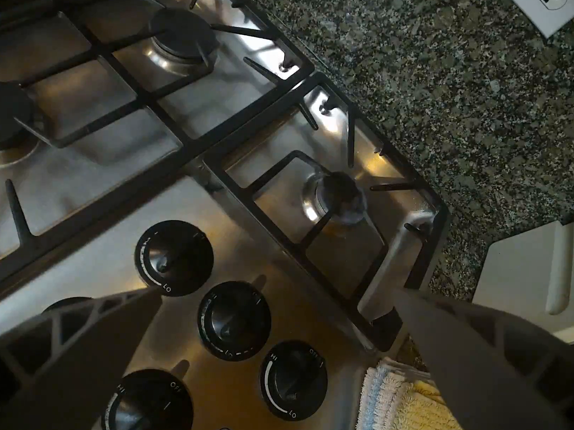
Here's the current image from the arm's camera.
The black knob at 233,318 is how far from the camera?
The black knob at 233,318 sits about 28.7 cm away.
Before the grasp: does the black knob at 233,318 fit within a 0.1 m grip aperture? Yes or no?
yes
